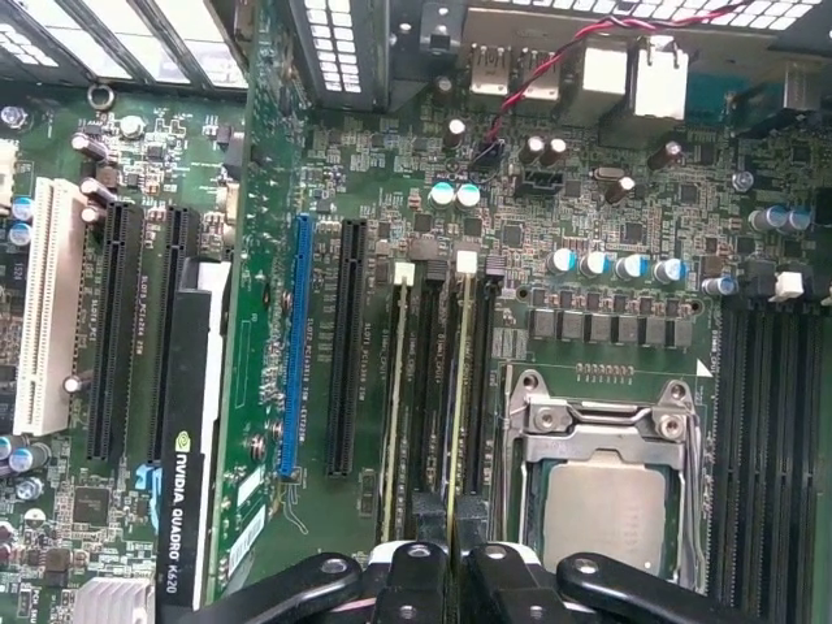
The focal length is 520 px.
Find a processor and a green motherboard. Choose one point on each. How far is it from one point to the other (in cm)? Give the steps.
Processor: at (601, 514), depth ≈ 18.3 cm
Green motherboard: at (611, 195), depth ≈ 18.9 cm
Offset across the image ≈ 11.5 cm
Depth offset = 18.9 - 18.3 = 0.6 cm
Straight-line distance = √(offset across the image² + depth offset²) = √(11.5² + 0.6²) = 11.5 cm
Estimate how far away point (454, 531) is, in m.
0.139
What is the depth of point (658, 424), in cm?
18.7
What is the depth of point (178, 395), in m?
0.117
